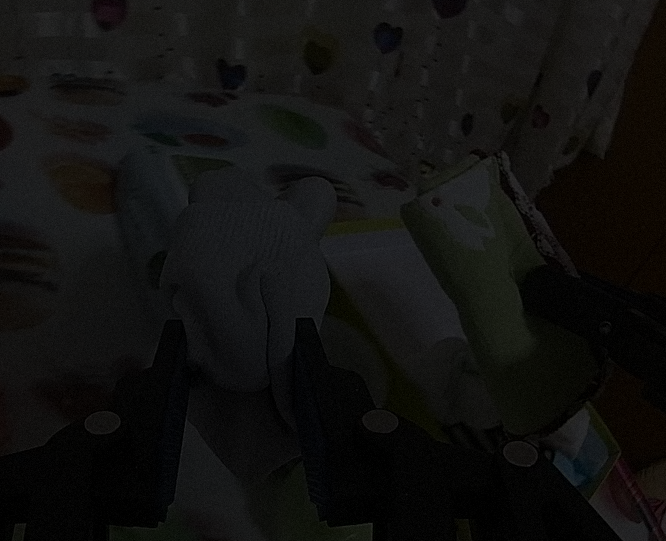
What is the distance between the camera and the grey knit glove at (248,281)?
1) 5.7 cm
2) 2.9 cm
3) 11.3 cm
3
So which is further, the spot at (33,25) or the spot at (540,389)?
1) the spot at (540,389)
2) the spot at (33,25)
2
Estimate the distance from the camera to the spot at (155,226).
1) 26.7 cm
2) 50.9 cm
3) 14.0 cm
1
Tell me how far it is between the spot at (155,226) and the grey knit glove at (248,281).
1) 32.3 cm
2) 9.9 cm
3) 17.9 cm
3
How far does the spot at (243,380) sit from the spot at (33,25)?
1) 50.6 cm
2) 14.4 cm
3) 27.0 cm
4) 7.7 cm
1
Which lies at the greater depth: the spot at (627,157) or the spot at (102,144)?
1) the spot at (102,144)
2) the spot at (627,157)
2
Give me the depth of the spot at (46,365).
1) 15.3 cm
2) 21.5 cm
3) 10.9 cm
2
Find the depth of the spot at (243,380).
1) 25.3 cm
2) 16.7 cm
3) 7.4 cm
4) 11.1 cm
4
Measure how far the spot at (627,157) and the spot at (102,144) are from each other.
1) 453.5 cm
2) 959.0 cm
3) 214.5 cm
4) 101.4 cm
4
